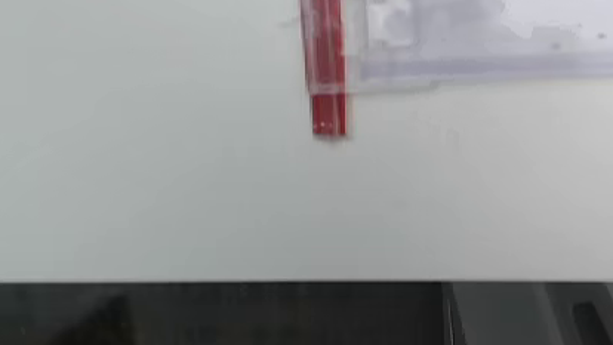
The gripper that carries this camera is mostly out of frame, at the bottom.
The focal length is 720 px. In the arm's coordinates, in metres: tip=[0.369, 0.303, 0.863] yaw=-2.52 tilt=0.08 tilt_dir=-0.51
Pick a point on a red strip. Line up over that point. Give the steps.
Red strip: at (335, 70)
Going straight down, the gripper lands at: (419, 162)
Gap right in the image ≈ -0.024 m
Gap up in the image ≈ 0.028 m
Image right, in the arm's axes = (cos(yaw), sin(yaw)) = (cos(-2.52), sin(-2.52)) = (-0.813, -0.582)
Image up, in the arm's axes = (-sin(yaw), cos(yaw)) = (0.582, -0.813)
Move = gap right × image right + gap up × image up = -0.024 × (-0.813, -0.582) + 0.028 × (0.582, -0.813) = (0.036, -0.009) m
New position = tip + move = (0.369, 0.303) + (0.036, -0.009) = (0.405, 0.294) m
Length of the move = √(0.036² + (-0.009)²) = 0.037 m
Already lined up (within 0.02 m)? 0.037 ≥ 0.02, so no
